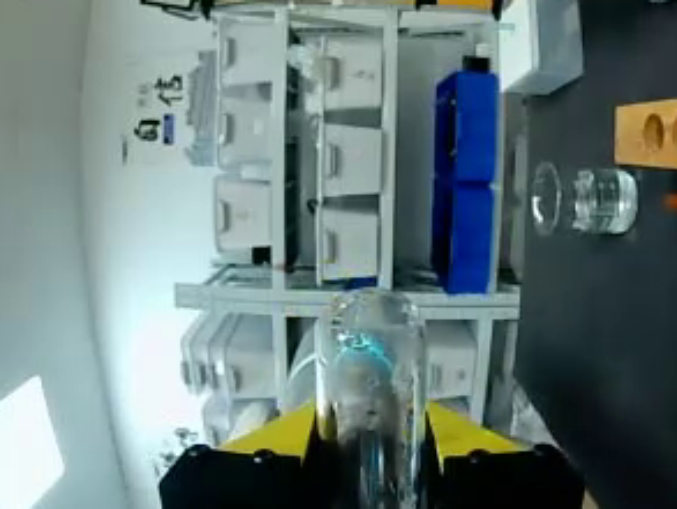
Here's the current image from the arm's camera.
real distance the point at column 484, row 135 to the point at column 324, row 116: 59.3 centimeters
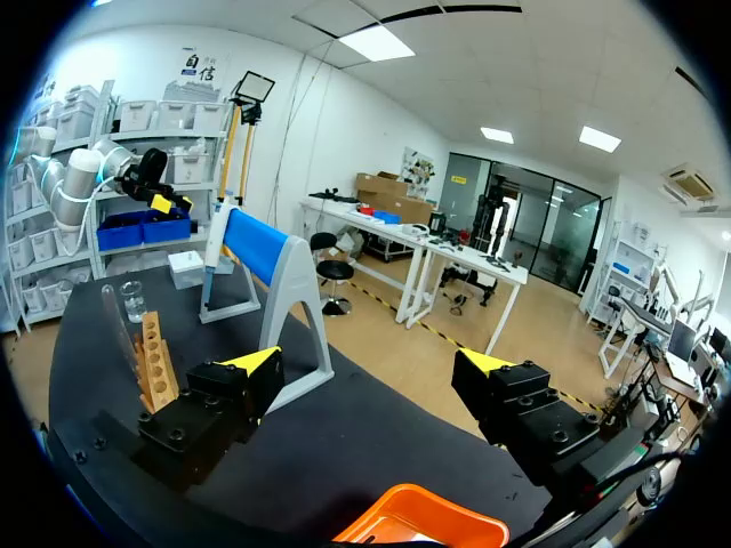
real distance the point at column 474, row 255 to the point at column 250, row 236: 170.2 centimeters
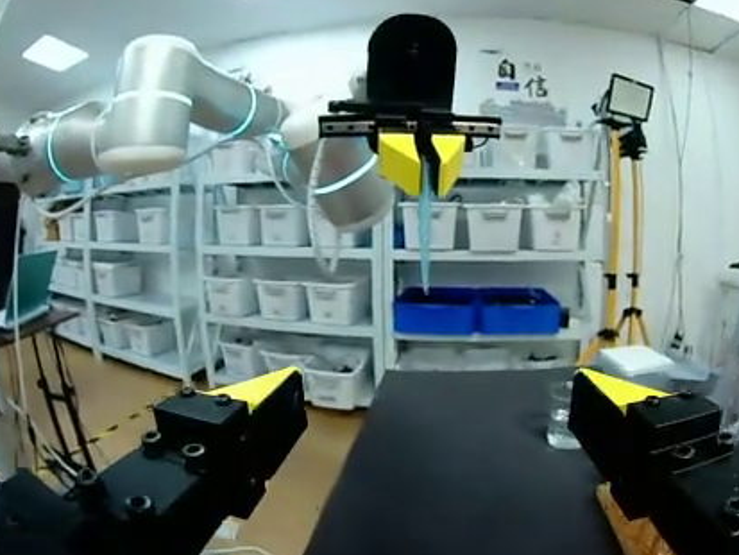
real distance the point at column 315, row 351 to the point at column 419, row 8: 241.4 centimeters
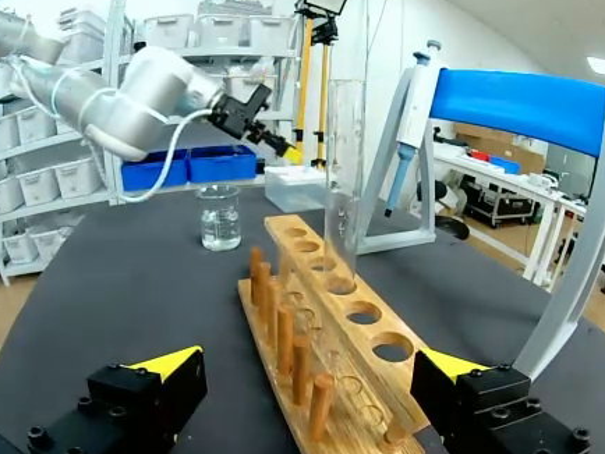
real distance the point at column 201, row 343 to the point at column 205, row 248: 19.9 centimeters
